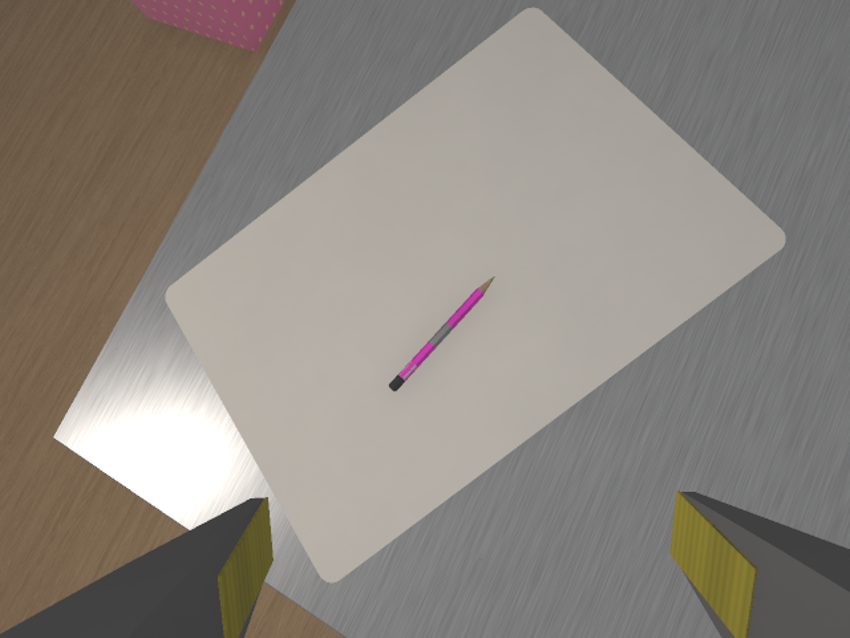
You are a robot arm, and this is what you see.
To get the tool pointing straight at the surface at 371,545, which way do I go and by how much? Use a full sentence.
To face the surface at 371,545 head-on, the hand should translate 0.048 meters to the left and 0.165 meters down.

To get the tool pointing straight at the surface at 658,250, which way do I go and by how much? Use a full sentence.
To face the surface at 658,250 head-on, the hand should translate 0.167 meters to the right and 0.049 meters up.

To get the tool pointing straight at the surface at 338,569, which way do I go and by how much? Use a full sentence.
To face the surface at 338,569 head-on, the hand should translate 0.072 meters to the left and 0.183 meters down.

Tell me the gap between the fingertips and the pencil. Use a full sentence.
The gap between the jaw tips and the pencil is about 0.249 meters.

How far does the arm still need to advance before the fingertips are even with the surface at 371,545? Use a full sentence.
The approach-axis offset between the TCP and the surface at 371,545 is 0.207 meters.

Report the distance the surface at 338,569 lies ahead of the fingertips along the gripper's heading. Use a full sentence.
The axial distance from the jaws to the surface at 338,569 is 0.205 meters.

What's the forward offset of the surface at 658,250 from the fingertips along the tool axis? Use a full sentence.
The surface at 658,250 lies ahead of the gripper tips, along the gripper axis, by 0.250 meters.

